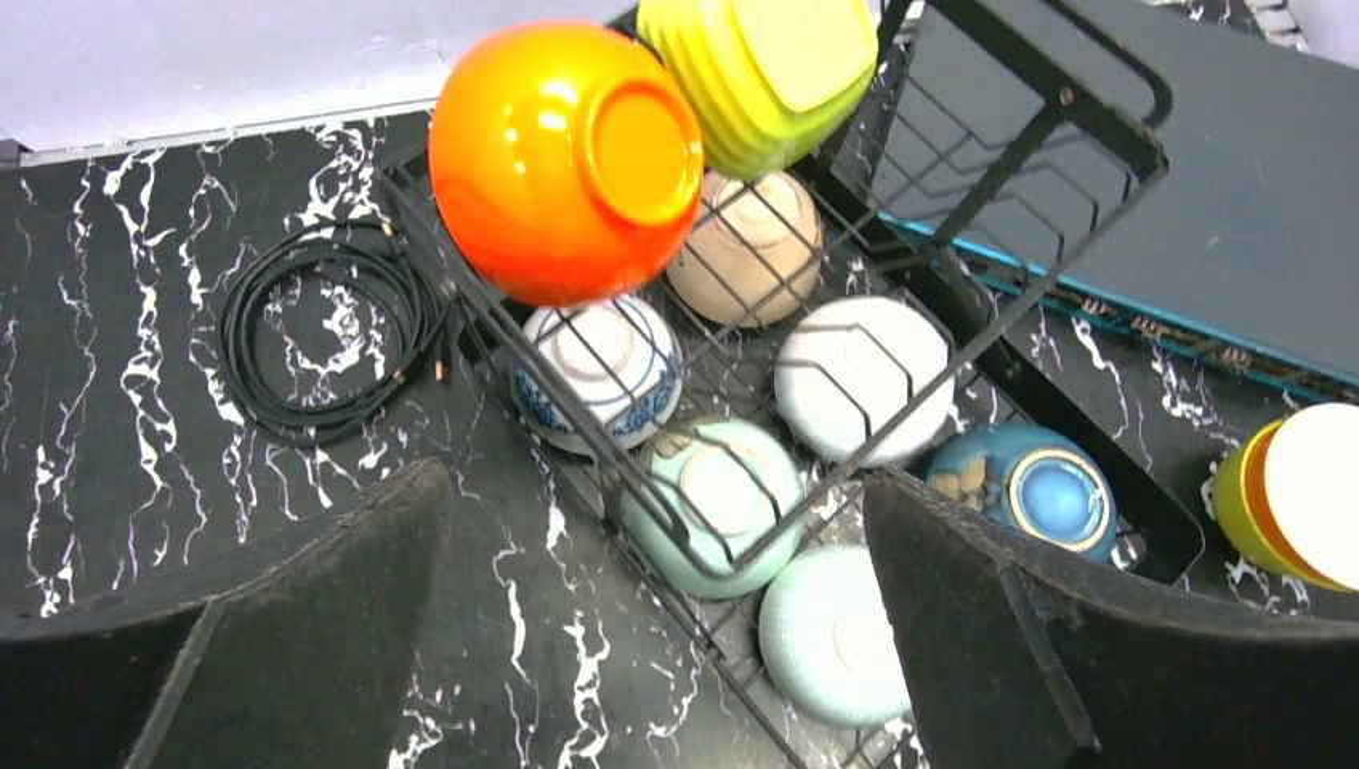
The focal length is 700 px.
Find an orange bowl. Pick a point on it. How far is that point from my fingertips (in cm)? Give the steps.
Where the fingertips would meet: pixel (655, 474), depth ≈ 14.9 cm
Orange bowl: pixel (563, 157), depth ≈ 22.9 cm
Forward = object depth - fingertip depth = 22.9 - 14.9 = 8.0 cm
Right of the fingertips ≈ -3.2 cm
Down from the fingertips ≈ -9.5 cm
Distance = sqrt(forward^2 + right^2 + down^2) = sqrt(8.0^2 + (-3.2)^2 + (-9.5)^2) = 12.8 cm
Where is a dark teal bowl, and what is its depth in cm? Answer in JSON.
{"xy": [1026, 489], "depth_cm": 40.2}
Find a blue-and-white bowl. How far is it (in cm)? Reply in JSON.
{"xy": [598, 374], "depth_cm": 42.0}
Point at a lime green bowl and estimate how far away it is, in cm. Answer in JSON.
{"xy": [768, 72], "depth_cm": 27.5}
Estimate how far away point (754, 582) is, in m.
0.429
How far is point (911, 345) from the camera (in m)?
0.426
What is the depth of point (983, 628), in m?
0.095
